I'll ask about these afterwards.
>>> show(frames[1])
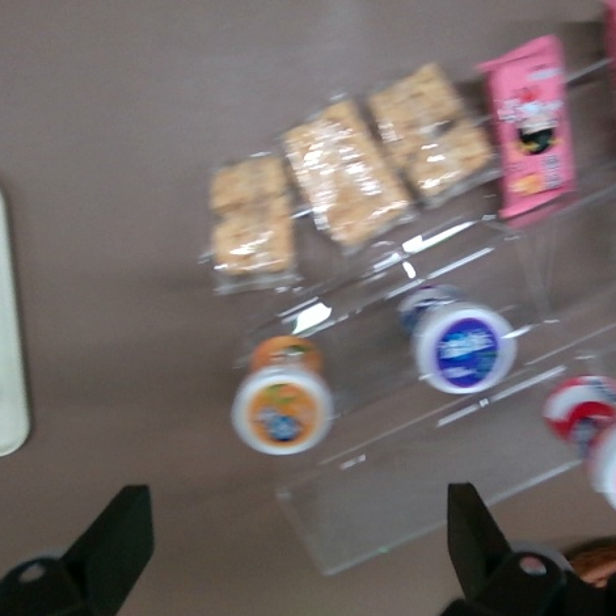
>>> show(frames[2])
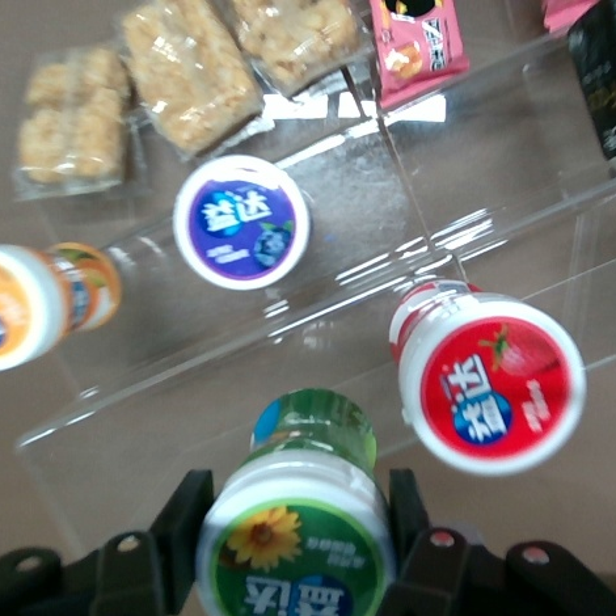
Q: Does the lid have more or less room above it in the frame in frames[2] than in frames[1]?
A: less
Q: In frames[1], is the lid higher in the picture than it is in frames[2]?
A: no
